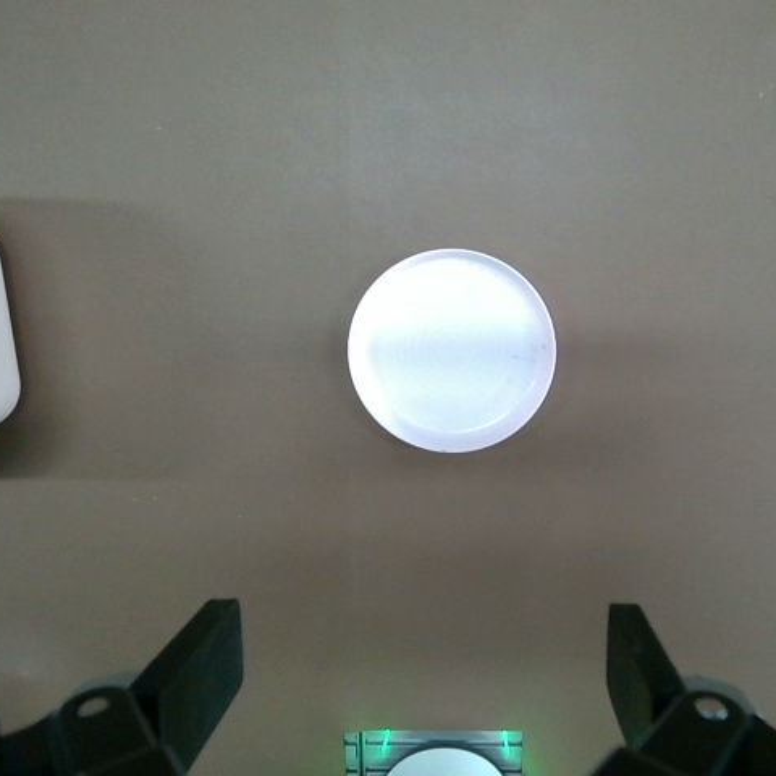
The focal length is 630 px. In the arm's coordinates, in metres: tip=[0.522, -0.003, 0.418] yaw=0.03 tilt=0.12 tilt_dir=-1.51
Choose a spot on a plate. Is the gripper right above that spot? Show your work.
Plate: at (453, 332)
Going straight down, the gripper lands at: (454, 350)
Offset right in the image ~ -0.001 m
Offset up in the image ~ 0.016 m
Image right, in the arm's axes = (cos(yaw), sin(yaw)) = (cos(0.03), sin(0.03)) = (1.000, 0.030)
Image up, in the arm's axes = (-sin(yaw), cos(yaw)) = (-0.030, 1.000)
Move = offset right * image right + offset up * image up = -0.001 * (1.000, 0.030) + 0.016 * (-0.030, 1.000) = (-0.001, 0.016) m
Target = tip + move = (0.522, -0.003) + (-0.001, 0.016) = (0.521, 0.013) m
Length of the move = sqrt((-0.001)**2 + 0.016**2) = 0.016 m
Lined up (within 0.02 m)? 0.016 < 0.02, so yes
